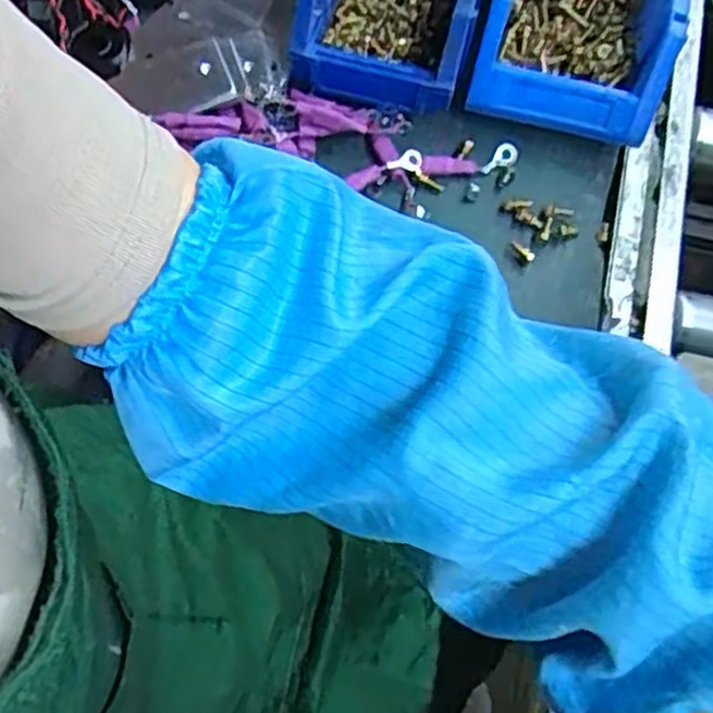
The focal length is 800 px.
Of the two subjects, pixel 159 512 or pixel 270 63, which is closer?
pixel 159 512

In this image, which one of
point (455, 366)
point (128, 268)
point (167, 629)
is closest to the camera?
point (128, 268)

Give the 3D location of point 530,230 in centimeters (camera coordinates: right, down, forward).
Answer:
(10.1, -7.5, 48.3)

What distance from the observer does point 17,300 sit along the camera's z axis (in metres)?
0.231

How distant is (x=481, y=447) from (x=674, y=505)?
0.179ft

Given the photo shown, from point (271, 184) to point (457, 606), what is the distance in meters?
0.157

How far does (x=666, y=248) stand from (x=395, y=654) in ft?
1.049

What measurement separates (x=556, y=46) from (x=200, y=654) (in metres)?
0.425

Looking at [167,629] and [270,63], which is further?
[270,63]

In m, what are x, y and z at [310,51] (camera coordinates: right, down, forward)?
(-0.028, -0.182, 0.476)

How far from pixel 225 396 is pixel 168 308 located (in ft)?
0.104

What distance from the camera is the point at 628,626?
227 millimetres

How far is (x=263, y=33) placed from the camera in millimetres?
497

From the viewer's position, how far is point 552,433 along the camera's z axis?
253 mm

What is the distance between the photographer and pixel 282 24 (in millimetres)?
507

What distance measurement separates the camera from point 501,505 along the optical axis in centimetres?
23.6

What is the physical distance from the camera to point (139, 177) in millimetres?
229

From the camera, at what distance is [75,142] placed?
0.219 meters

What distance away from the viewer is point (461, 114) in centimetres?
49.7

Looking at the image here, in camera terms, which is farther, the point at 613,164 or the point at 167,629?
the point at 613,164

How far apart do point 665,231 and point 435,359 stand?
33.8cm

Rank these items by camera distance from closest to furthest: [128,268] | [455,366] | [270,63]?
[128,268] → [455,366] → [270,63]

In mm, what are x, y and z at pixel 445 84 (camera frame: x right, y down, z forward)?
(51, -160, 476)
